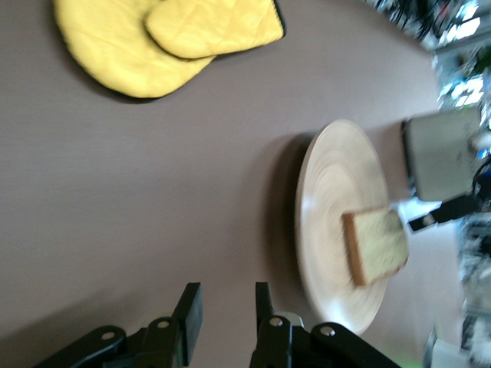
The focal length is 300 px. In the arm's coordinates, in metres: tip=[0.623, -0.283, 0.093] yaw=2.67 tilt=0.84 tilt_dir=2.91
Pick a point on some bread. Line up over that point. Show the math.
Bread: at (374, 231)
Where the gripper would land: (140, 276)
Offset right in the image ≈ 0.353 m
Offset up in the image ≈ 0.015 m
Image right, in the arm's axes = (cos(yaw), sin(yaw)) = (cos(2.67), sin(2.67)) = (-0.891, 0.454)
Image up, in the arm's axes = (-sin(yaw), cos(yaw)) = (-0.454, -0.891)
Move = offset right × image right + offset up × image up = 0.353 × (-0.891, 0.454) + 0.015 × (-0.454, -0.891) = (-0.321, 0.147) m
Target = tip + move = (0.623, -0.283) + (-0.321, 0.147) = (0.302, -0.136) m
Length of the move = √((-0.321)² + 0.147²) = 0.353 m
Lined up before the move (within 0.02 m)? 0.353 ≥ 0.02, so no
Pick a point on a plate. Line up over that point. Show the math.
Plate: at (341, 179)
Where the gripper would land: (140, 276)
Offset right in the image ≈ 0.299 m
Offset up in the image ≈ 0.094 m
Image right, in the arm's axes = (cos(yaw), sin(yaw)) = (cos(2.67), sin(2.67)) = (-0.891, 0.454)
Image up, in the arm's axes = (-sin(yaw), cos(yaw)) = (-0.454, -0.891)
Move = offset right × image right + offset up × image up = 0.299 × (-0.891, 0.454) + 0.094 × (-0.454, -0.891) = (-0.309, 0.052) m
Target = tip + move = (0.623, -0.283) + (-0.309, 0.052) = (0.314, -0.231) m
Length of the move = √((-0.309)² + 0.052²) = 0.313 m
Lined up before the move (within 0.02 m)? 0.313 ≥ 0.02, so no
